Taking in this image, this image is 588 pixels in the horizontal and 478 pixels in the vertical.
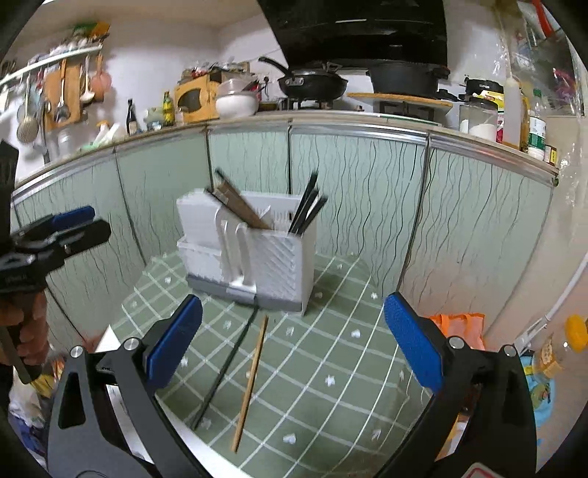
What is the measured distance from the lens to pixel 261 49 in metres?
1.14

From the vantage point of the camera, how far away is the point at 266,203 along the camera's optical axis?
373mm

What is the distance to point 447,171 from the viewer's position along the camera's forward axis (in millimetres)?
483

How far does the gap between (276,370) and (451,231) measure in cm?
58.2

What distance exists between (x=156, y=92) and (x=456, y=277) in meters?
1.81

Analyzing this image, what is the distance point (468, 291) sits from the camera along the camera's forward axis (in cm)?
55.9

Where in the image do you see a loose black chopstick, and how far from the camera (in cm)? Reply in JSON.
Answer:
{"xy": [224, 371], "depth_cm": 27.3}

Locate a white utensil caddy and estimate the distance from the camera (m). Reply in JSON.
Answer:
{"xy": [272, 261], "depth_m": 0.324}

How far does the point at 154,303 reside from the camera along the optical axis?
0.38 m

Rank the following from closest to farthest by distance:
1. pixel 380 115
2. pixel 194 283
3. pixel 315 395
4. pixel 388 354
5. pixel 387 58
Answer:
pixel 315 395, pixel 388 354, pixel 194 283, pixel 380 115, pixel 387 58

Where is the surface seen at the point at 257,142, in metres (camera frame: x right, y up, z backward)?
(-0.131, 0.351, -0.801)

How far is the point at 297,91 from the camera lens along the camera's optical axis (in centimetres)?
82.8

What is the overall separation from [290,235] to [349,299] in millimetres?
201

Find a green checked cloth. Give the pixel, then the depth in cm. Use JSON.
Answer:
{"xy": [331, 368], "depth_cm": 28.2}

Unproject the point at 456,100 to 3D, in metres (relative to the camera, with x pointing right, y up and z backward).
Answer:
(0.604, 0.491, -0.553)

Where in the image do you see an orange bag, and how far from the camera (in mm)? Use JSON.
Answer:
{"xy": [456, 324], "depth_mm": 509}

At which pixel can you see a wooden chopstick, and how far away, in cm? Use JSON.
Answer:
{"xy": [252, 382], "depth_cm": 26.0}

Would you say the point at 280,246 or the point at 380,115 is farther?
the point at 380,115

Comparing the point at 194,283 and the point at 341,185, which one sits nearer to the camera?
the point at 194,283

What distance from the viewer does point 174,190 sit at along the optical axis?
878 millimetres

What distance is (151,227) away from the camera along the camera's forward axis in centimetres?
81.8

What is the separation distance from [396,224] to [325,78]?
654 mm
